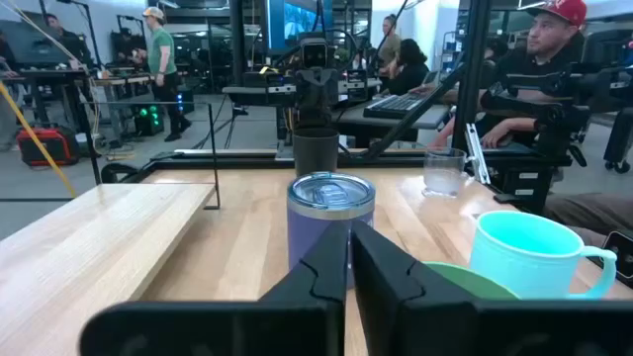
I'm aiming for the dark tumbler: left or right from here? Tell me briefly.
Left, judging by the image.

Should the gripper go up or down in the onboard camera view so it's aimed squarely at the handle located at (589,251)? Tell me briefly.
The gripper should go down.

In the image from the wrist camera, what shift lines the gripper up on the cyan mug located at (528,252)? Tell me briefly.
Slide 6.5 inches to the right and 3.6 inches down.

